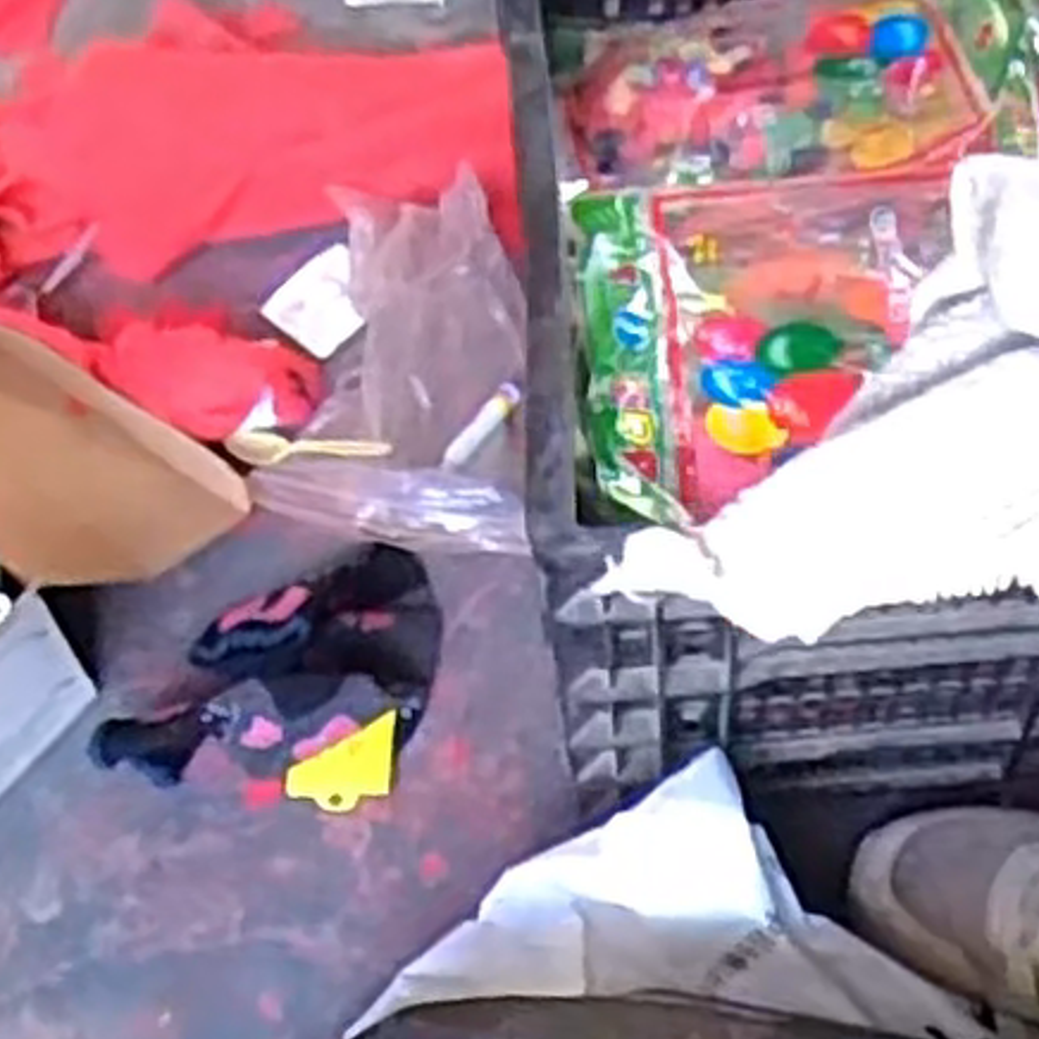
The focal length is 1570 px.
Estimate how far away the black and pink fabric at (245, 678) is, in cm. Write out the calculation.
Endpoints: (97, 728), (424, 714)
Physical size ≈ 15.3 cm
Size in pixels = √((424 − 97)² + (728 − 714)²) = 327 px
Distance from the camera = focal length × physical size / size in pixels = 1570 × 15.3 / 327 = 73.5 cm
